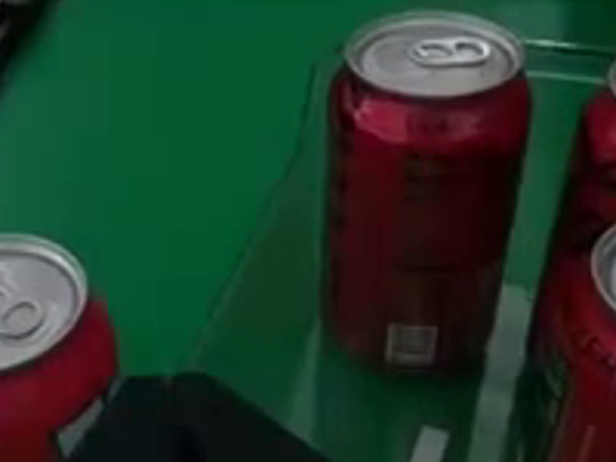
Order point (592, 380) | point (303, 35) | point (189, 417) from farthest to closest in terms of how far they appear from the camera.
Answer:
point (303, 35) > point (592, 380) > point (189, 417)

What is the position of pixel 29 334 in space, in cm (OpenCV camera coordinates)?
(-7.1, 2.7, 24.9)

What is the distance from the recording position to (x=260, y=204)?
493mm

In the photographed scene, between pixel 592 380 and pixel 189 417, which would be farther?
pixel 592 380

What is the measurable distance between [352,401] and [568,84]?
0.839 ft

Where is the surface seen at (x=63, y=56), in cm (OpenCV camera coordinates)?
(-15.1, -10.9, 60.7)

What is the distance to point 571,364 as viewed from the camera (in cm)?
26.3

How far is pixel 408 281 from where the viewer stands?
14.19 inches

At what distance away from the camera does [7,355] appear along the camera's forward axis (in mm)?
243

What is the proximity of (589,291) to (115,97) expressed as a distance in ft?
1.216

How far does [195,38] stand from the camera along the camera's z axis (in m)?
0.621

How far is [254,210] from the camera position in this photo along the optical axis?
489 mm

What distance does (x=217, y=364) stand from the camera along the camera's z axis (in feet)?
1.336

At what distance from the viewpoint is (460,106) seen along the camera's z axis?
1.071ft

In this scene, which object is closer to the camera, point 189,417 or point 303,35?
point 189,417

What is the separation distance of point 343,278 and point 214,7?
32.8 cm

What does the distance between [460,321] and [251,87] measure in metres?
0.247

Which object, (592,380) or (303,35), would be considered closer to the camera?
(592,380)

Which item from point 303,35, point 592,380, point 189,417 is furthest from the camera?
point 303,35

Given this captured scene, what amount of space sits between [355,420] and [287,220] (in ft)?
0.413

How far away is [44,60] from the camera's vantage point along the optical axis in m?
0.604

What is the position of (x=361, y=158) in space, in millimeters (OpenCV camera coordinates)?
(16, -23, 338)

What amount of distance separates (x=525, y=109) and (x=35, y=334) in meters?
0.176
